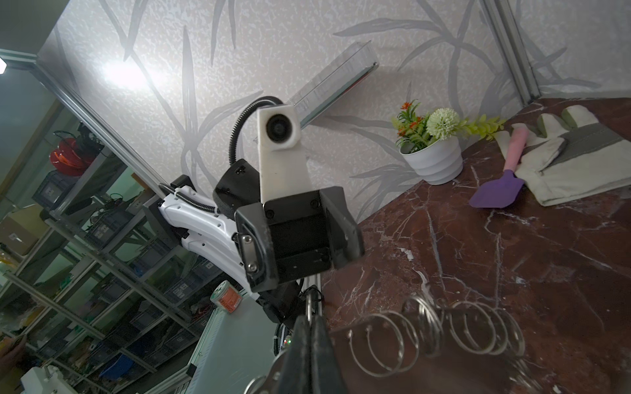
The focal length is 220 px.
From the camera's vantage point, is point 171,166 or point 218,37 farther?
point 171,166

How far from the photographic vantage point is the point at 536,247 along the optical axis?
0.331 metres

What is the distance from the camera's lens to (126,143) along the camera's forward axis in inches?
28.02

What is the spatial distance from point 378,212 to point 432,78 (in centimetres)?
38.4

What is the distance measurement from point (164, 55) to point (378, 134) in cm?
64.9

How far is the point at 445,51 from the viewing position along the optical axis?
0.600m

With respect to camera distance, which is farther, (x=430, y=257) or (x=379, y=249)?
(x=379, y=249)

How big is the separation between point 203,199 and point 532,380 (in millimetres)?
496

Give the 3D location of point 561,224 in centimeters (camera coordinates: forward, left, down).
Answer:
(32.9, -37.7, 3.6)

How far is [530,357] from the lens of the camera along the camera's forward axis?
0.254 m

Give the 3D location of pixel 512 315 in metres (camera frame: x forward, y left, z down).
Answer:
(0.292, -0.271, 0.144)

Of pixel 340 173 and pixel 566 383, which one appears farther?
pixel 340 173

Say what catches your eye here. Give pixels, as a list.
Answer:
- keyring (426,327)

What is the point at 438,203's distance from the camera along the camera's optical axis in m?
0.534

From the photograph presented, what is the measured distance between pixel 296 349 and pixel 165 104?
31.26 inches

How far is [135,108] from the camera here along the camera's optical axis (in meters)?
0.674

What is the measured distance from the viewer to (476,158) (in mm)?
556

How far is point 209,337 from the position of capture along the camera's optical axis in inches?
31.81
